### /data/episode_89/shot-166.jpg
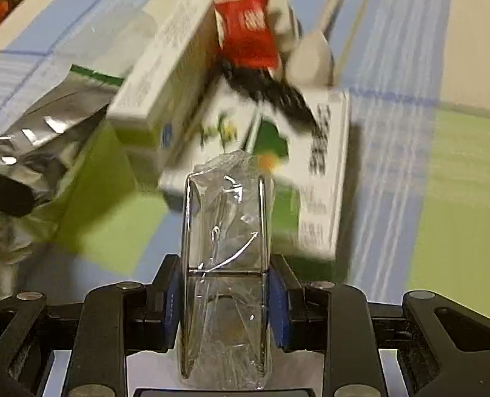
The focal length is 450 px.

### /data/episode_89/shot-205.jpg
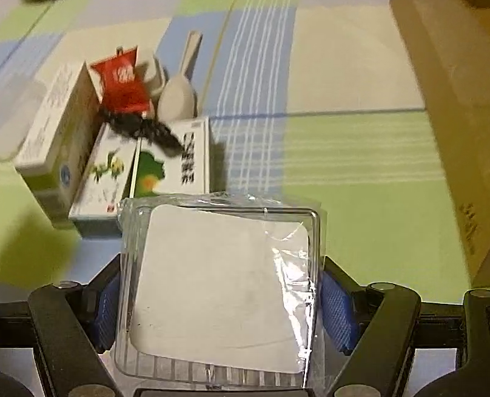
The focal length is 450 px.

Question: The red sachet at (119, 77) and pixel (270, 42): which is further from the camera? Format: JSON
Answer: {"answer": "pixel (270, 42)"}

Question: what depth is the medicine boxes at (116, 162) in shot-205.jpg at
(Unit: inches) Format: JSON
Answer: {"answer_in": 13}

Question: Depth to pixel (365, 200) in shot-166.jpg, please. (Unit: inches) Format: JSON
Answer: {"answer_in": 10}

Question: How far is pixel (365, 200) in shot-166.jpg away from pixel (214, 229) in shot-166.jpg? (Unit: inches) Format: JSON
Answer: {"answer_in": 6}

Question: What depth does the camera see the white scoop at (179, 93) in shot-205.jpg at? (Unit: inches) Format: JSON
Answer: {"answer_in": 15}

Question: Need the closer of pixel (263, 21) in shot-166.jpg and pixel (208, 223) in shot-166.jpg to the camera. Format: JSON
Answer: {"answer": "pixel (208, 223) in shot-166.jpg"}

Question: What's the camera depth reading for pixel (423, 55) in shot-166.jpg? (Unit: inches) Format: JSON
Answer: {"answer_in": 12}

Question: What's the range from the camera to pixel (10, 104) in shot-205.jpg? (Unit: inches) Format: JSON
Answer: {"answer_in": 17}

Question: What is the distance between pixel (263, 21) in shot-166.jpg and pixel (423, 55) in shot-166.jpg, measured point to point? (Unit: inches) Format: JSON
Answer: {"answer_in": 5}

